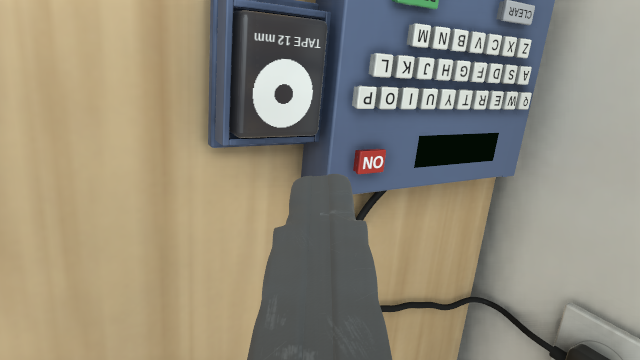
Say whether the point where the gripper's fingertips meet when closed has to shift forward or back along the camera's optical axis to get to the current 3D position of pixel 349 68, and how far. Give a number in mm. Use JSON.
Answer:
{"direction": "forward", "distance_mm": 100}

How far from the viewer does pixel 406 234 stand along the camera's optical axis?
0.40m

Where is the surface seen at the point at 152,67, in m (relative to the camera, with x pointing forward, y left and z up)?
(0.243, 0.092, 0.062)

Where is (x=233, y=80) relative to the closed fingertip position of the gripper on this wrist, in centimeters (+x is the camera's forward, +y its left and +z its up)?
(7.9, 4.9, 6.1)

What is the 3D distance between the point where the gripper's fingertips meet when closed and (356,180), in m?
0.13

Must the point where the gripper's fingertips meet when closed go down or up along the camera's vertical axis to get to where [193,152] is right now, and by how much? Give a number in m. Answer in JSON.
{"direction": "up", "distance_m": 0.023}

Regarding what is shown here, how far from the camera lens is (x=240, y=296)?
32.0cm

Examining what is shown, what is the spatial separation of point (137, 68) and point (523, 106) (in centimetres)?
29.0

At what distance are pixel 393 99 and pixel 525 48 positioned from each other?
0.13m

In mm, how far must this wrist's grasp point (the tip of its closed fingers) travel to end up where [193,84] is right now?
131

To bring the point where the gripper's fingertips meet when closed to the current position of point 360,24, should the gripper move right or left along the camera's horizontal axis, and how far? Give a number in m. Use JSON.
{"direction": "right", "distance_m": 0.023}

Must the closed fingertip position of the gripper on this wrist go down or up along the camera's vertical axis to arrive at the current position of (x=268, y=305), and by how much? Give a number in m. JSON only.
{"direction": "down", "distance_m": 0.022}

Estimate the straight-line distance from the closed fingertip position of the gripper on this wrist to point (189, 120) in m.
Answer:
0.13

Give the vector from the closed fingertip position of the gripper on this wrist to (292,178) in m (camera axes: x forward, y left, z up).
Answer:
(0.145, 0.020, 0.007)

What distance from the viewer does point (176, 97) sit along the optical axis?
254 millimetres

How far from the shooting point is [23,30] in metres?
0.21

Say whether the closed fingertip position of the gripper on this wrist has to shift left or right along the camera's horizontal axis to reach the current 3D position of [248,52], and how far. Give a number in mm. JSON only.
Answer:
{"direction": "left", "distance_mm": 39}

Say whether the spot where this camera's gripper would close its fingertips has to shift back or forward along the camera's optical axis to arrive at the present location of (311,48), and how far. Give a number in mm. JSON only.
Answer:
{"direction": "forward", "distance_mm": 88}

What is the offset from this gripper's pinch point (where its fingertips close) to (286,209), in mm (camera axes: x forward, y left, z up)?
(150, 25, -15)

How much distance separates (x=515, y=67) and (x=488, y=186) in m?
0.14
